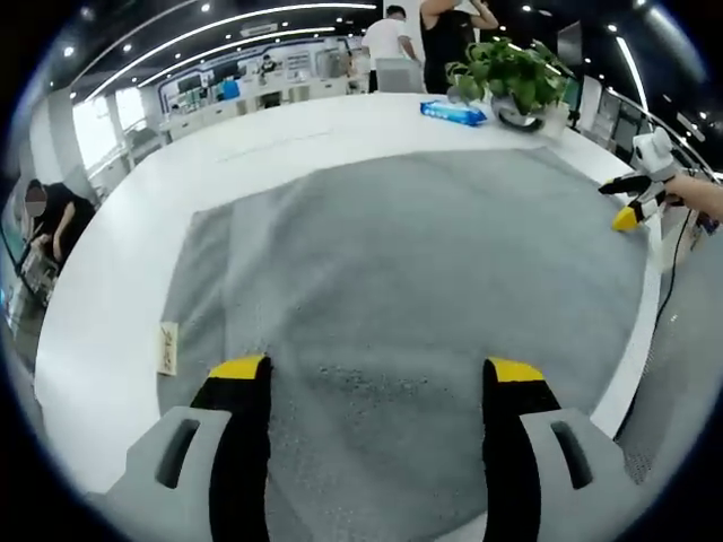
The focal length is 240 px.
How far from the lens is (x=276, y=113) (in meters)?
0.651

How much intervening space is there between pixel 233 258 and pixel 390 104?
73.6 centimetres

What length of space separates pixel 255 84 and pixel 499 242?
10.468ft

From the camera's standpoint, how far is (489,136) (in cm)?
44.5

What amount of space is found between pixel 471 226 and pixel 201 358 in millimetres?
233

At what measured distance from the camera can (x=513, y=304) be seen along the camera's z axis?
14.1 cm

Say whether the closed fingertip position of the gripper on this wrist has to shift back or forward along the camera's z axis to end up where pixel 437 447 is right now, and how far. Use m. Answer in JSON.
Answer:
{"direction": "back", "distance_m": 0.038}

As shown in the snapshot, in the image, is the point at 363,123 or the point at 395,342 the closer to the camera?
the point at 395,342

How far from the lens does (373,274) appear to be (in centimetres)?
16.2

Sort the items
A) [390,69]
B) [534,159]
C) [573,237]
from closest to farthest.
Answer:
[573,237] < [534,159] < [390,69]

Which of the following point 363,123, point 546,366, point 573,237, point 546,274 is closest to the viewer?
point 546,366

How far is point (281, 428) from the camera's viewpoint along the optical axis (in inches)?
3.65

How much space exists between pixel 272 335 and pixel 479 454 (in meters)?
0.132

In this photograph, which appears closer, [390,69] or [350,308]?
[350,308]

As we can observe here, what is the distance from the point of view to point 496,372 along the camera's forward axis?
9.0cm

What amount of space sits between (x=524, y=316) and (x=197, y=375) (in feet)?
0.706

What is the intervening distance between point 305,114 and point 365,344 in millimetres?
677

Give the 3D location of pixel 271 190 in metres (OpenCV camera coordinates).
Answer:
(-0.114, -0.085, 0.252)

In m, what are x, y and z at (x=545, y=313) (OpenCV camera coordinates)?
(0.123, 0.035, 0.134)

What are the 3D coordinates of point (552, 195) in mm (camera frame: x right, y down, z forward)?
(256, -95, 254)

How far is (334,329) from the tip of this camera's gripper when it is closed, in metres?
0.024

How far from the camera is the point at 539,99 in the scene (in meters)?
0.411

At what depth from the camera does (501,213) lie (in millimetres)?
214

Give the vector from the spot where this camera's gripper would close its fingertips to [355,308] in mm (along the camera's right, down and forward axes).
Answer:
(-7, -23, 19)

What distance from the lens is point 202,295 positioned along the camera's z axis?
0.152 metres

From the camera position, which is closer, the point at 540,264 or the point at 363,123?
the point at 540,264

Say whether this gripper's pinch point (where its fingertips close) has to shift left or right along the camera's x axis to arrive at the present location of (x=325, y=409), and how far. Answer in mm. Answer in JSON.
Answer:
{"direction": "left", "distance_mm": 20}
